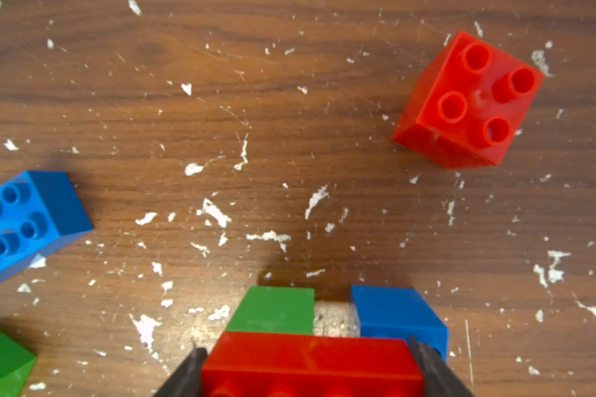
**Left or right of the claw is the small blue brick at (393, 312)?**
Right

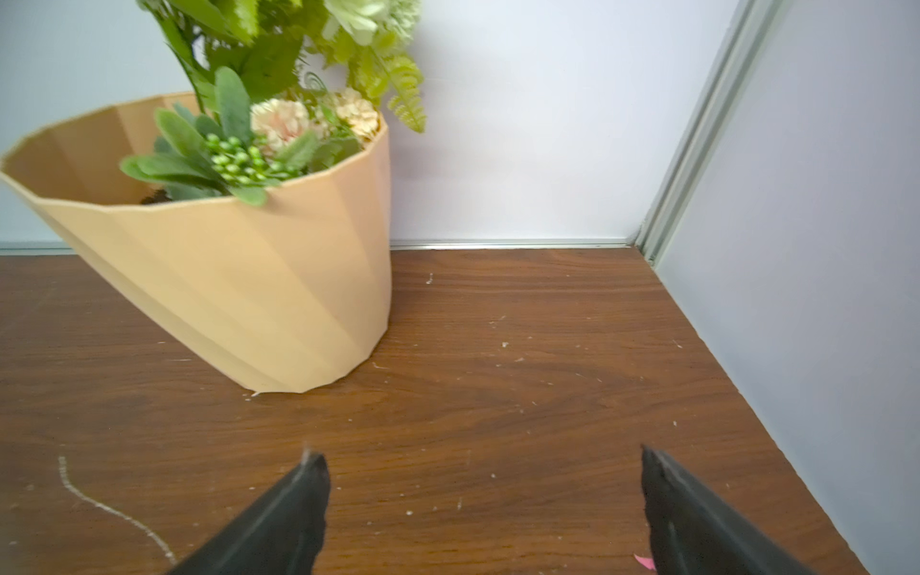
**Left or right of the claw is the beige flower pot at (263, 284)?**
Left

